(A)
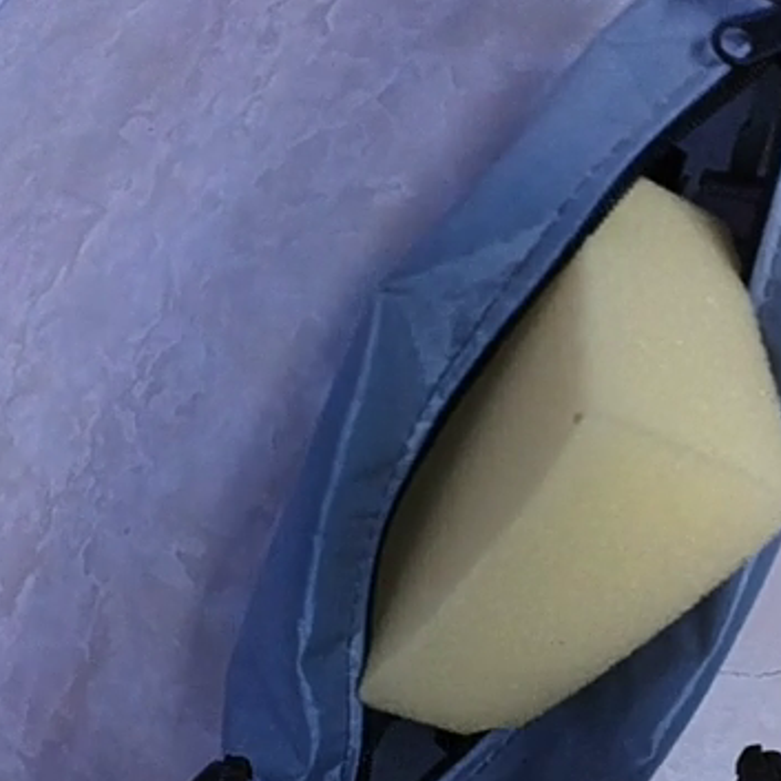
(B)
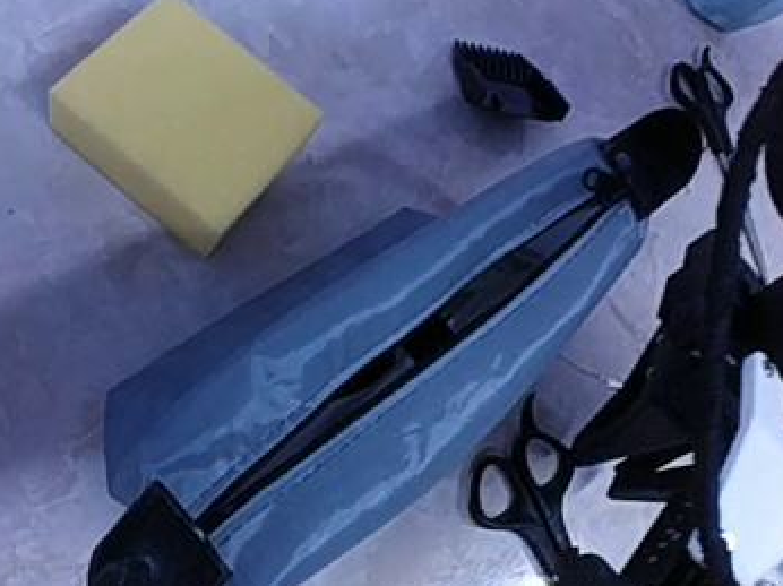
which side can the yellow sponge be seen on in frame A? right
